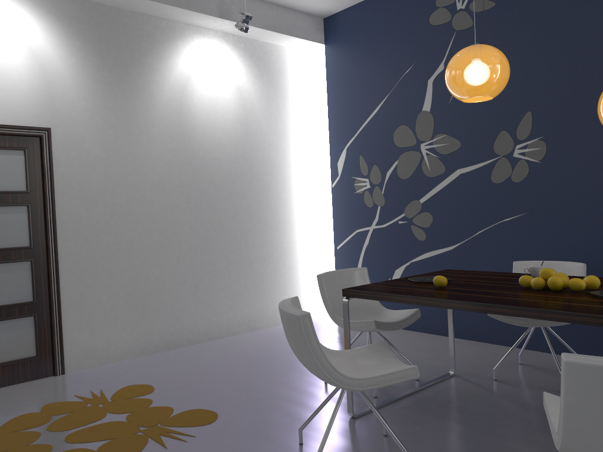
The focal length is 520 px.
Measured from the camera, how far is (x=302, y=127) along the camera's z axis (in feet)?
20.4

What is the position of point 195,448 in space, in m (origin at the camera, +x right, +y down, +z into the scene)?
(-0.57, 1.21, 2.84)

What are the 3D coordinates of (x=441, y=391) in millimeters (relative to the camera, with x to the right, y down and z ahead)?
(948, 1119, 3538)

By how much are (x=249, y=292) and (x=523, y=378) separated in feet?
9.57

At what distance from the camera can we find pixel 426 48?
16.5 feet

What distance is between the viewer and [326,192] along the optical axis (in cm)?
646

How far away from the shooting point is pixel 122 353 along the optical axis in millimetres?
4712

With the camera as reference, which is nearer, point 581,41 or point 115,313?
point 581,41

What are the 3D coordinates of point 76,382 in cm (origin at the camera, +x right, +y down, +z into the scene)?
(-177, 124, 412)

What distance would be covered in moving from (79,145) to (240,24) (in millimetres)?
1848

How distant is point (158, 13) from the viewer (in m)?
4.92

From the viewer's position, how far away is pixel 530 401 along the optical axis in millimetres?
3271

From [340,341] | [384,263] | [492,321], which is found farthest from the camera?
[384,263]

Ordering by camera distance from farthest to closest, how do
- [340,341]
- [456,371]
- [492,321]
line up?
[340,341], [492,321], [456,371]

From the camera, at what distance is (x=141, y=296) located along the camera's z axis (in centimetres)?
484

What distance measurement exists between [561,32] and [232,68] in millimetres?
3141

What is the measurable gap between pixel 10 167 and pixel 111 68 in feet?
4.07

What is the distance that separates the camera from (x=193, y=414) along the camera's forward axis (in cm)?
332

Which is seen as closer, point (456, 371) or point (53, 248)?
point (456, 371)

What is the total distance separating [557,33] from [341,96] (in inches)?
93.5

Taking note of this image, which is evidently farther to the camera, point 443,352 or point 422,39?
point 422,39

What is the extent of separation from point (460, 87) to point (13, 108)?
3.42 m

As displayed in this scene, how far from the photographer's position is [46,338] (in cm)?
431
